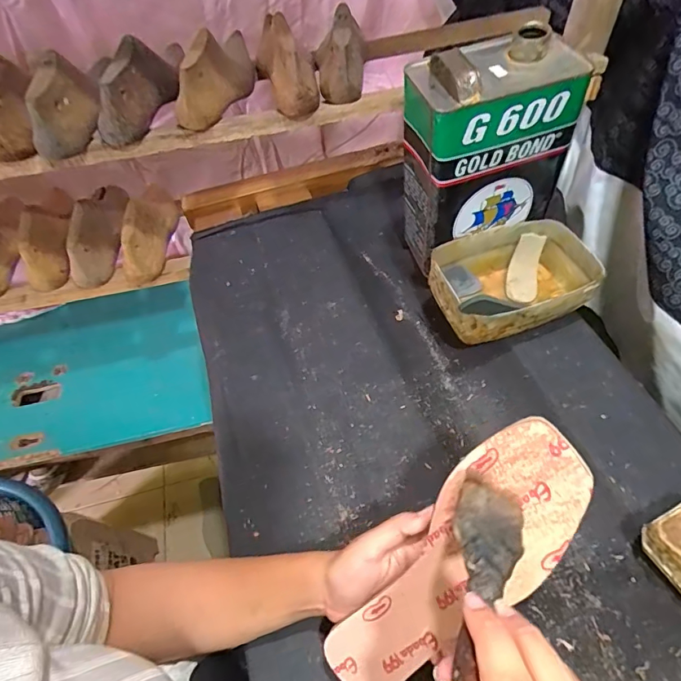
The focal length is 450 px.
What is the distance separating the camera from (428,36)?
0.692 meters

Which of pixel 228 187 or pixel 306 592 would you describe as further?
pixel 228 187

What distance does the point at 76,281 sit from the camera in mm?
669

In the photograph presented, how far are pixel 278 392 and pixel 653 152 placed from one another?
0.551 meters

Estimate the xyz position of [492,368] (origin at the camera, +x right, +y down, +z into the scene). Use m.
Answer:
(0.185, 0.034, 0.542)

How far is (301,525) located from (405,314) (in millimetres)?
312

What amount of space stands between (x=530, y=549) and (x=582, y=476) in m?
0.060

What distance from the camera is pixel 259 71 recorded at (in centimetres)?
67.4

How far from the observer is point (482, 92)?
426 millimetres

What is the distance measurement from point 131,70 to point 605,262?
2.497 feet

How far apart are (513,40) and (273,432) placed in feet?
1.579

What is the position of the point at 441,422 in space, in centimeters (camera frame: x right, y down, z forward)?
(11.3, 9.2, 50.4)

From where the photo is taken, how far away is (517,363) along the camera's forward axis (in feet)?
1.741

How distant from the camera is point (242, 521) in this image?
438 mm

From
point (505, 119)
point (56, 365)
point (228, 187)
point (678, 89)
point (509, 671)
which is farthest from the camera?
point (56, 365)

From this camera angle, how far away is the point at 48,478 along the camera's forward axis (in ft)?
3.552

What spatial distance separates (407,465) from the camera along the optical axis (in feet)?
1.509

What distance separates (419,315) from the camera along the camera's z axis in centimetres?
62.5

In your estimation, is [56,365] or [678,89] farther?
[56,365]

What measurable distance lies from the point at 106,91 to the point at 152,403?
534mm

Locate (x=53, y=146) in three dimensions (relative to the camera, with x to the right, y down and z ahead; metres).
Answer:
(-0.333, -0.225, 0.519)

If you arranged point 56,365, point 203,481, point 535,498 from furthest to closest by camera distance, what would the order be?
point 203,481
point 56,365
point 535,498
